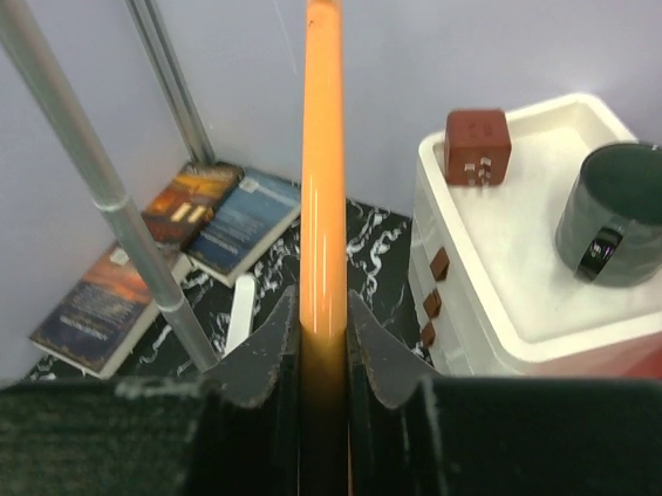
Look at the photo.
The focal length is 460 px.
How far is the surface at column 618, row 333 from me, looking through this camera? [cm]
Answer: The depth is 33.6 centimeters.
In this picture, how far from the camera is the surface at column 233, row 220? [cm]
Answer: That's 76.7 centimeters.
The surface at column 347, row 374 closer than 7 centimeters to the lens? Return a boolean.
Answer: False
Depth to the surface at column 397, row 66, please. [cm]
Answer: Its depth is about 55.8 centimeters.
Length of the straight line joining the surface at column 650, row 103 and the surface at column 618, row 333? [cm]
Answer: Looks like 27.8 centimeters.
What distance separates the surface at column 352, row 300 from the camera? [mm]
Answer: Roughly 130 millimeters from the viewpoint.
